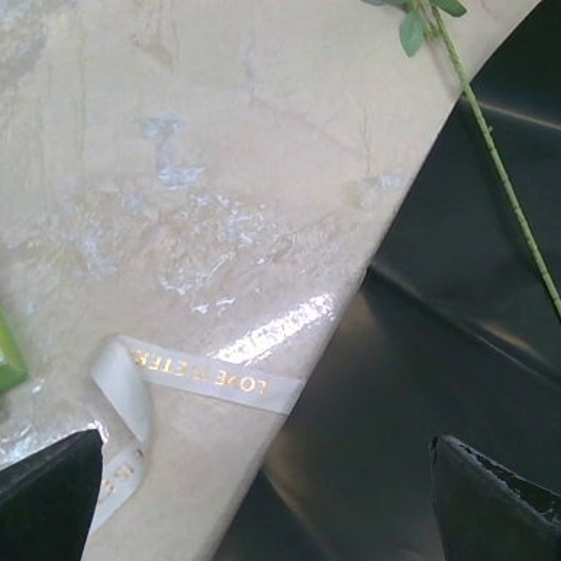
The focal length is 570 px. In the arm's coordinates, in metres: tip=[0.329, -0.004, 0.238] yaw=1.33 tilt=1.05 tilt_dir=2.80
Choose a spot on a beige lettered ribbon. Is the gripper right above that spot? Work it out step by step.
Beige lettered ribbon: at (199, 374)
Spot straight below the gripper: (220, 459)
Error right in the picture ≈ -0.016 m
Error up in the picture ≈ 0.055 m
Picture right, in the arm's axes = (cos(yaw), sin(yaw)) = (cos(1.33), sin(1.33)) = (0.238, 0.971)
Picture up, in the arm's axes = (-sin(yaw), cos(yaw)) = (-0.971, 0.238)
Move = error right · picture right + error up · picture up = -0.016 · (0.238, 0.971) + 0.055 · (-0.971, 0.238) = (-0.057, -0.002) m
Target = tip + move = (0.329, -0.004) + (-0.057, -0.002) = (0.272, -0.006) m
Distance to move = √((-0.057)² + (-0.002)²) = 0.057 m
Lined up (within 0.02 m)? 0.057 ≥ 0.02, so no
